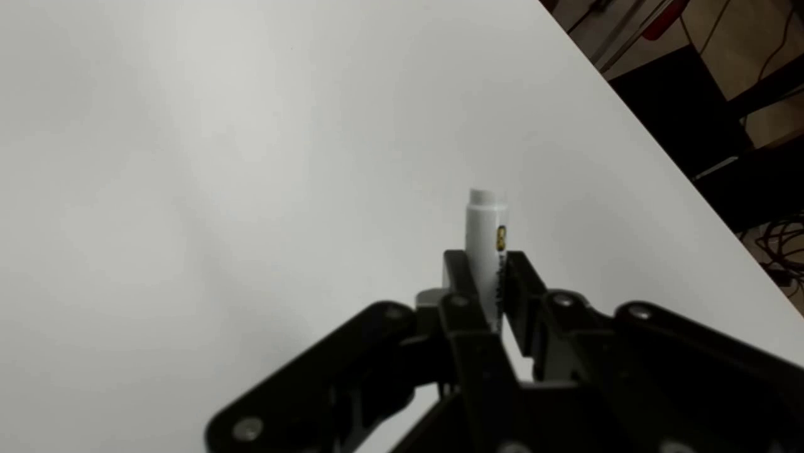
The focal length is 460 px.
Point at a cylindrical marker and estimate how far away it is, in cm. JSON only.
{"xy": [487, 208], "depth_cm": 15.9}
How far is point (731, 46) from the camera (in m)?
2.10
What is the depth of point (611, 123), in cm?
47.6
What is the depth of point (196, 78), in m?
0.35
